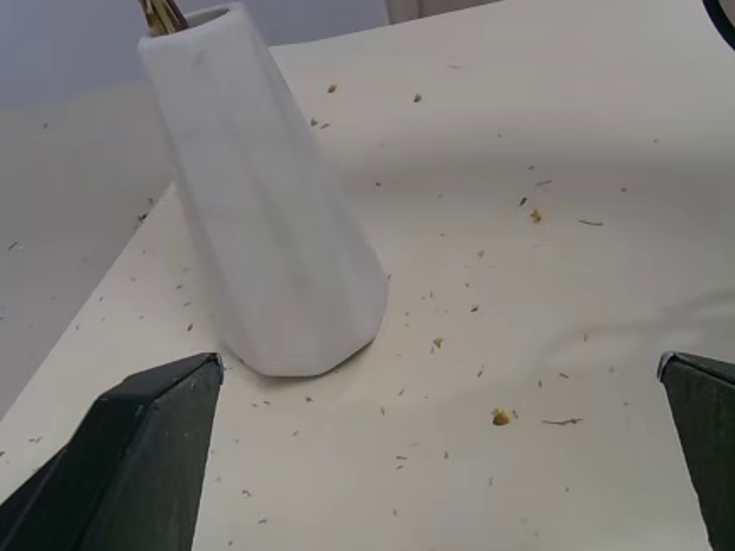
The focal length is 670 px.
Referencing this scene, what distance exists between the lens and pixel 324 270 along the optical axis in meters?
0.26

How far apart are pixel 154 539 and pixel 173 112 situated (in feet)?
0.60

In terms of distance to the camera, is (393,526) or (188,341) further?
(188,341)

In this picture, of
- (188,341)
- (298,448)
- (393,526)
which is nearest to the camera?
(393,526)

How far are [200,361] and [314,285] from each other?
0.16 m

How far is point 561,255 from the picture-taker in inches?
12.34

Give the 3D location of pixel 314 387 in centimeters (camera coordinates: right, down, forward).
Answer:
(-2.3, 4.9, 28.4)

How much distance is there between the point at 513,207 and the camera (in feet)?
1.16

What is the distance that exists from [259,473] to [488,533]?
0.09 m

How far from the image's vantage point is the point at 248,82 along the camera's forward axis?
0.758 ft

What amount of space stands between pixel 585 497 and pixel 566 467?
0.044 ft

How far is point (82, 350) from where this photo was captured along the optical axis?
355 mm

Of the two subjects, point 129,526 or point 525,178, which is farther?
point 525,178

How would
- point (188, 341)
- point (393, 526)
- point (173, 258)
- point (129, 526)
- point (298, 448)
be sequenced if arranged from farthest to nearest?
point (173, 258)
point (188, 341)
point (298, 448)
point (393, 526)
point (129, 526)

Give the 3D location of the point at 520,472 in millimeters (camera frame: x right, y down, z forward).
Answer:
(53, 68, 225)

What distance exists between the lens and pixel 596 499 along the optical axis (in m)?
0.21

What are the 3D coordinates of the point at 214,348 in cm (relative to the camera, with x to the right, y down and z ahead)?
(-7.5, 3.6, 32.5)

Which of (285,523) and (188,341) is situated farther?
(188,341)

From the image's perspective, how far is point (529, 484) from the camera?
0.22 meters

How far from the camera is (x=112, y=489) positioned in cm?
6.6

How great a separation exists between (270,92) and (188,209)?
53 millimetres

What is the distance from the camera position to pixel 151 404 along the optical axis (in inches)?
3.11

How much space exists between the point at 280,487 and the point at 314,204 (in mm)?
107
